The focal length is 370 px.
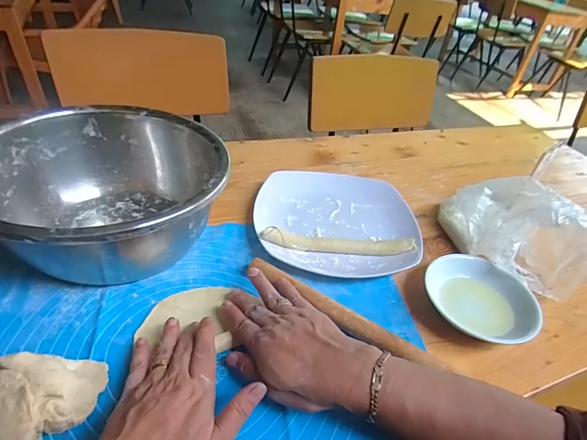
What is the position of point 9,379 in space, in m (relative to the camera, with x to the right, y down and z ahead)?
(-0.220, 0.126, 0.290)

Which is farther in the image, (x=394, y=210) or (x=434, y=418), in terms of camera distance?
(x=394, y=210)

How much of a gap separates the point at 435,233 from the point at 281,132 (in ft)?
5.925

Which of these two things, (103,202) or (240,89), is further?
(240,89)

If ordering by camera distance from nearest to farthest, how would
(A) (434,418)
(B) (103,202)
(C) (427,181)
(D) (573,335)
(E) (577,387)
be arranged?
(A) (434,418) < (D) (573,335) < (B) (103,202) < (C) (427,181) < (E) (577,387)

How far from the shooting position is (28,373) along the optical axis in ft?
0.979

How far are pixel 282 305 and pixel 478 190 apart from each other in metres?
0.336

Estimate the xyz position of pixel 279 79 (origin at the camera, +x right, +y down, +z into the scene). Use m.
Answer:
(-0.082, -0.965, 2.752)

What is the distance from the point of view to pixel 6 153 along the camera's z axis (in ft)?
1.509

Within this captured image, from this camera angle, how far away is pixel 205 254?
18.70 inches

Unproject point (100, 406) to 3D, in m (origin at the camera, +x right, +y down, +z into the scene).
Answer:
(-0.166, 0.162, 0.316)

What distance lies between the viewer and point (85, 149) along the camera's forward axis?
1.729ft

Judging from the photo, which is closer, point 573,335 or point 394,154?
point 573,335

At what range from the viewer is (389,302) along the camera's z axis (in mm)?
442

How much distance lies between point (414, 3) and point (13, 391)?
218.4 centimetres

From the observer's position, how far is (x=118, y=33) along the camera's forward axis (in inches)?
37.47

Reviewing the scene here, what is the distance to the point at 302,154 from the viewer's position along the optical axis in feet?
2.313

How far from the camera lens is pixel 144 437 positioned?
9.82 inches

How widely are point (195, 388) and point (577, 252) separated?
19.54 inches

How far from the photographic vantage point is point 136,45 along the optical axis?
0.979 metres

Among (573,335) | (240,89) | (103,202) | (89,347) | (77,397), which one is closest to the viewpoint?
(77,397)

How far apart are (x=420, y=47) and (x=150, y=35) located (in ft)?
7.002

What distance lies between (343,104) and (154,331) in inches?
34.80
